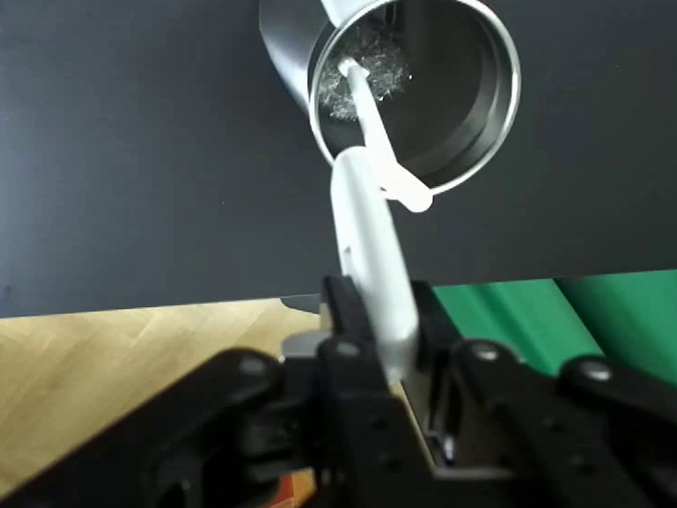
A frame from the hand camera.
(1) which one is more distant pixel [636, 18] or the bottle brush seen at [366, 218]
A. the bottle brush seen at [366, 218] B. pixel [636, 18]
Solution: B. pixel [636, 18]
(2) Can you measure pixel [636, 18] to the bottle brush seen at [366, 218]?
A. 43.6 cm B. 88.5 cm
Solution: A. 43.6 cm
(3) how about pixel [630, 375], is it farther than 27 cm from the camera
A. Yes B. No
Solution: B. No
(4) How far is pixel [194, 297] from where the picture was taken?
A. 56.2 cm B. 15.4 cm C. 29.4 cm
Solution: A. 56.2 cm
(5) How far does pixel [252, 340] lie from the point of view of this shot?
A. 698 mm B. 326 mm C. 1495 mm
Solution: C. 1495 mm
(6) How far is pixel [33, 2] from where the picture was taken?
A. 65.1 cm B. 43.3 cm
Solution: B. 43.3 cm
